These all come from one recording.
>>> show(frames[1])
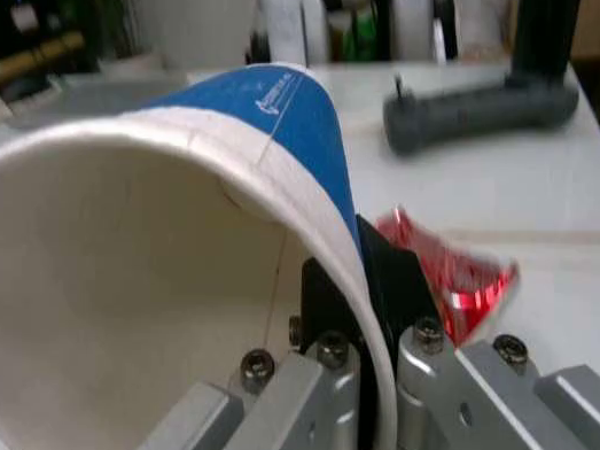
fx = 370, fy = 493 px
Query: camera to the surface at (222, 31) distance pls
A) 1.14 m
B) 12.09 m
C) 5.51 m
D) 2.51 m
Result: D
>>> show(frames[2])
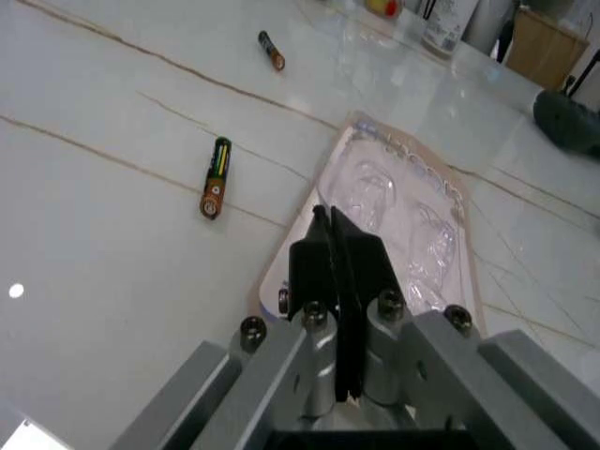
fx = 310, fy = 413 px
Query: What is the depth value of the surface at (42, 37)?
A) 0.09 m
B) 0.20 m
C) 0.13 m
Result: B
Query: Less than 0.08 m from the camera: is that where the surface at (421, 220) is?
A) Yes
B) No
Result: B
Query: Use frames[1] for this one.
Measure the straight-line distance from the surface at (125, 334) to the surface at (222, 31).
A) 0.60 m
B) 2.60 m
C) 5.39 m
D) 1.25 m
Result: B
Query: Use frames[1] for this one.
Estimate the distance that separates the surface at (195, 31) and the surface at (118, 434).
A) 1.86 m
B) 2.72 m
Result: B
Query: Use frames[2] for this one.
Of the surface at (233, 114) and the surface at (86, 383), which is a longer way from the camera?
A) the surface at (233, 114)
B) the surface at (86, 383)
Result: A
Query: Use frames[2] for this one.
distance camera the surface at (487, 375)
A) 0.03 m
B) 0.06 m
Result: B
